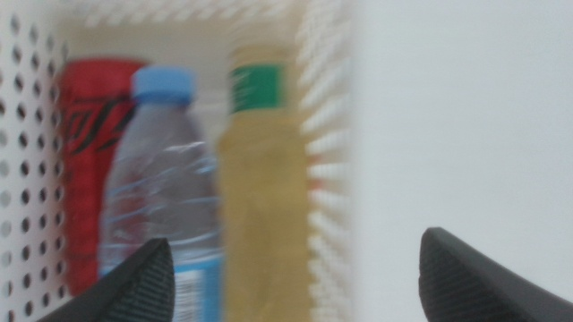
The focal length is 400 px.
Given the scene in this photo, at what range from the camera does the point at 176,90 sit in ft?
0.675

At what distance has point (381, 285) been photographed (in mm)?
288

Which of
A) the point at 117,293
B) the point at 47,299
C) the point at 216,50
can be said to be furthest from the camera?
the point at 216,50

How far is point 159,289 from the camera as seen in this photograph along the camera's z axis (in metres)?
0.107

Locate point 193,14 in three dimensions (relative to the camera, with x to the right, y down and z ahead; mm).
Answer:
(-63, -100, 278)

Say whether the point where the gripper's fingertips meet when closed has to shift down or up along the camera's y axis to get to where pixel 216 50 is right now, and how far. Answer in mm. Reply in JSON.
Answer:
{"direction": "up", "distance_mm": 108}

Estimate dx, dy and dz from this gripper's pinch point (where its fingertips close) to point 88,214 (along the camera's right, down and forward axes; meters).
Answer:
(-0.120, 0.000, 0.119)

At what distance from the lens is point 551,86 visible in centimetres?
30.9

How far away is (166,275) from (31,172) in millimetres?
163

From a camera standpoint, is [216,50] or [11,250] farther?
[216,50]

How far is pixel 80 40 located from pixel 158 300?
0.232m

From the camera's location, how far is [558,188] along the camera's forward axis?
302 millimetres

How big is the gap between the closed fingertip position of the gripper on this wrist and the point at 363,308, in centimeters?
18.8

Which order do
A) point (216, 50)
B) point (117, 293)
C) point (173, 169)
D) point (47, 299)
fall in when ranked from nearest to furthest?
point (117, 293) < point (173, 169) < point (47, 299) < point (216, 50)

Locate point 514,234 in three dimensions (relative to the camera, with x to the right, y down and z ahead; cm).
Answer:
(16.6, 5.3, 29.7)

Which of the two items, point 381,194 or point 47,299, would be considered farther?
point 381,194

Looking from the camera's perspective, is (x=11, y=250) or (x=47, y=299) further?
(x=47, y=299)

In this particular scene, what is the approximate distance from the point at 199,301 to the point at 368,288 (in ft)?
0.445

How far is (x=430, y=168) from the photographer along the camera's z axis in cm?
29.8

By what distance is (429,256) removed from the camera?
0.112 meters

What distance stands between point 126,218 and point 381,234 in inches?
6.90

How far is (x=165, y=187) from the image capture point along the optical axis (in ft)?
0.646

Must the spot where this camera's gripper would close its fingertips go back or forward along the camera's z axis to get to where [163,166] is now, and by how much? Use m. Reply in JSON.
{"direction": "forward", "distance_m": 0.078}

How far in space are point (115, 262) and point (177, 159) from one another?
0.190ft

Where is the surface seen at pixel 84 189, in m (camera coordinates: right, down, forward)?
(-0.118, 0.016, 0.239)

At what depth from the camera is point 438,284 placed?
0.107 meters

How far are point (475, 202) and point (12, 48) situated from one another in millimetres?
311
